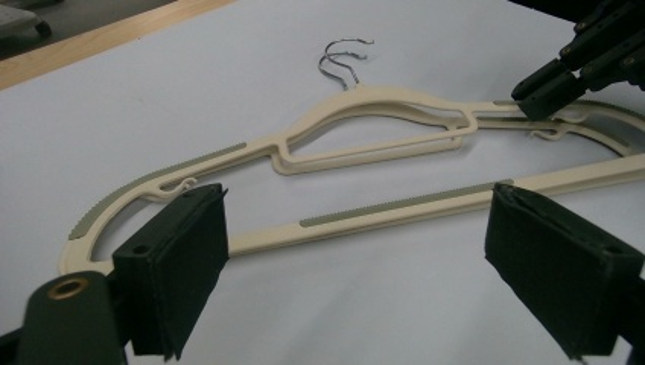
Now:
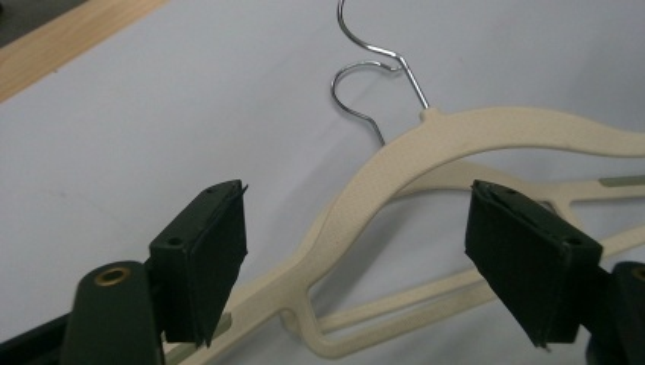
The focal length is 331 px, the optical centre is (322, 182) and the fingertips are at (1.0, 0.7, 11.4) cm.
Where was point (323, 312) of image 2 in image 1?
[293, 149]
